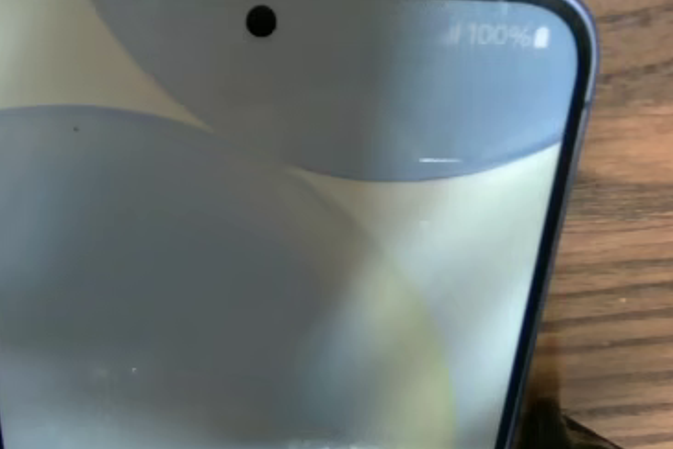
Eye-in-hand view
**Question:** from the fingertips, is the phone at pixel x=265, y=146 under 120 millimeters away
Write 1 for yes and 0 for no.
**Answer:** 1

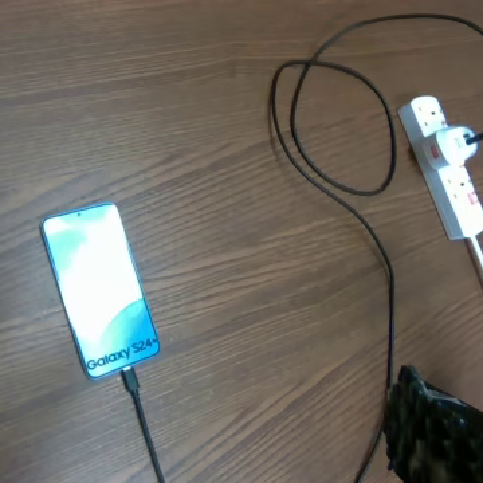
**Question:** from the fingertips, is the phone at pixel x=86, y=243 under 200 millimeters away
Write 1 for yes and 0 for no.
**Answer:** 0

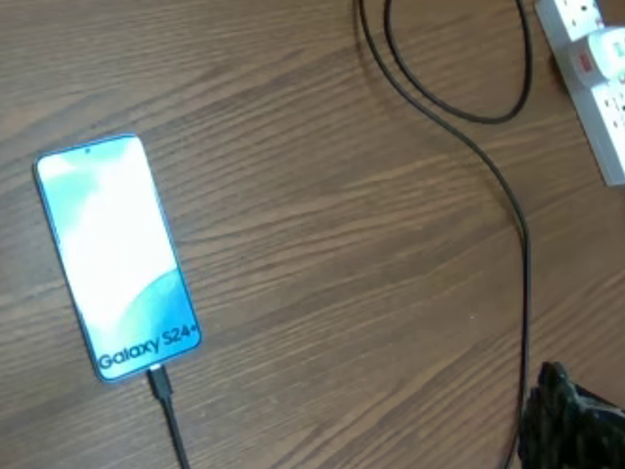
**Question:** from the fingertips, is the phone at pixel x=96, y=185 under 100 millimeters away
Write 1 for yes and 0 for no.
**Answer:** 0

